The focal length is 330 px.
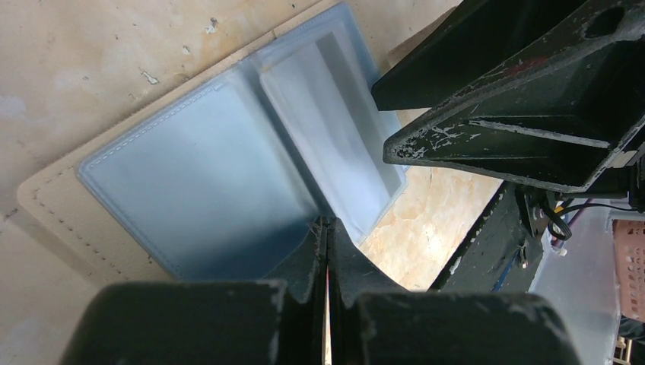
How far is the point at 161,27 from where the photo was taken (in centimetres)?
10.9

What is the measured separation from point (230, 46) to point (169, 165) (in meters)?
0.052

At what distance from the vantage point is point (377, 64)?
18.3 cm

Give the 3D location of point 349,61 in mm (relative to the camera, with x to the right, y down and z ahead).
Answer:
(11, -60, 162)

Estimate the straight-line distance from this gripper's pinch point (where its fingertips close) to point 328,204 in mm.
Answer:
10

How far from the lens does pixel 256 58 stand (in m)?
0.129

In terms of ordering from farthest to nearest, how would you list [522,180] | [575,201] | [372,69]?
[575,201]
[372,69]
[522,180]

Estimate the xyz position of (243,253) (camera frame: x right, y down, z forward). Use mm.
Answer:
(-32, 27, 126)

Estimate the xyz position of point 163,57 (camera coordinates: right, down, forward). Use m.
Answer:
(-0.056, -0.042, 0.110)

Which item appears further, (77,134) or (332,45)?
(332,45)

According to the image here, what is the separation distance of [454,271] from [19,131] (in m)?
0.245

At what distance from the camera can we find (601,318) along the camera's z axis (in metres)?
0.565

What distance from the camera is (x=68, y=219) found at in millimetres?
93

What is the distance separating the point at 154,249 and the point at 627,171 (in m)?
0.403

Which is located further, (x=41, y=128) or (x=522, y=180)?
(x=522, y=180)

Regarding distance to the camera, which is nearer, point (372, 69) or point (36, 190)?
point (36, 190)

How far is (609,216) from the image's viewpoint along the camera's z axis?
61.7cm

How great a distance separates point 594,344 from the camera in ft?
1.760

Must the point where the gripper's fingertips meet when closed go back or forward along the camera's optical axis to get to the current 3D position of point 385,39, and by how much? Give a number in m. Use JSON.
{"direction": "forward", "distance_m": 0.038}

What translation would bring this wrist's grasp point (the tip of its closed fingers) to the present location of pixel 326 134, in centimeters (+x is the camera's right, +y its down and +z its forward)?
(-0.1, -4.1, 0.1)

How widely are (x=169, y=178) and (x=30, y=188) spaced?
35 mm

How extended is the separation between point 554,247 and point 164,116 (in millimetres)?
435

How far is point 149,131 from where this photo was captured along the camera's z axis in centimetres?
10.6

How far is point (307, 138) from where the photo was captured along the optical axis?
0.144 metres

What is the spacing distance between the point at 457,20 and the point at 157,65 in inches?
4.70

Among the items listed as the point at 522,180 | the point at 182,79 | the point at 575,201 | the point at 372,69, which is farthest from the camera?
the point at 575,201

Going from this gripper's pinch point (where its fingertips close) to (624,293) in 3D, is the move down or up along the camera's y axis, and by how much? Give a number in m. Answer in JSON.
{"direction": "down", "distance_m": 0.207}
